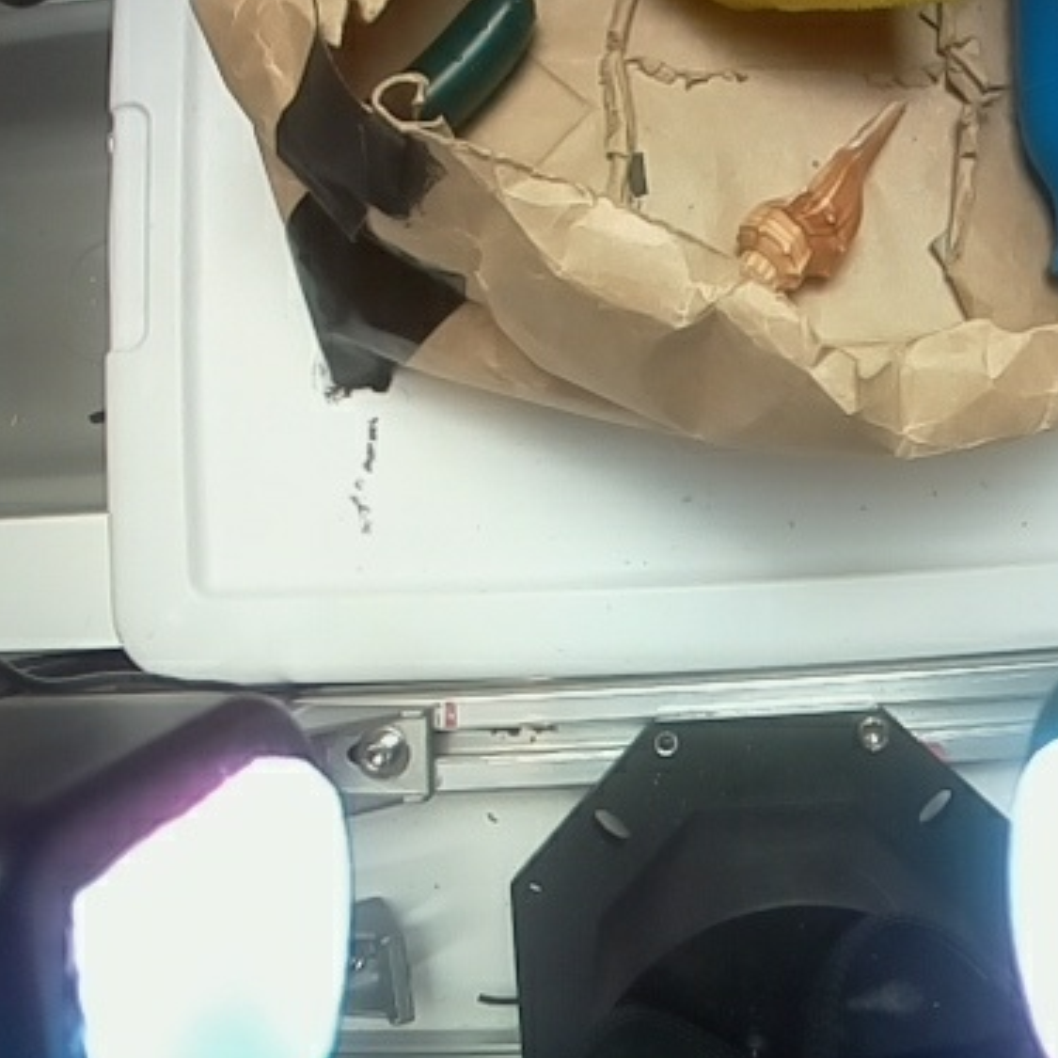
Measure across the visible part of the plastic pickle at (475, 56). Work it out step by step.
Physical span ≈ 2.4 cm
Edge pixels: (445, 29), (506, 84)
Span in the image = √((506 - 445)² + (84 - 29)²) = 82 px
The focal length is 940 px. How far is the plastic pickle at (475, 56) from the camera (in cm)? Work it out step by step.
Depth = focal length × physical span / span in the image = 940 × 2.4 / 82 = 27.5 cm
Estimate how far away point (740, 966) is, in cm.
20.1
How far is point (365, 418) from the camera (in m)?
0.294
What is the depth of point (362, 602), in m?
0.288
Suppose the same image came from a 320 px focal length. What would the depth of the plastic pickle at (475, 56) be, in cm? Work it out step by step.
Depth = focal length × physical span / span in the image = 320 × 2.4 / 82 = 9.4 cm
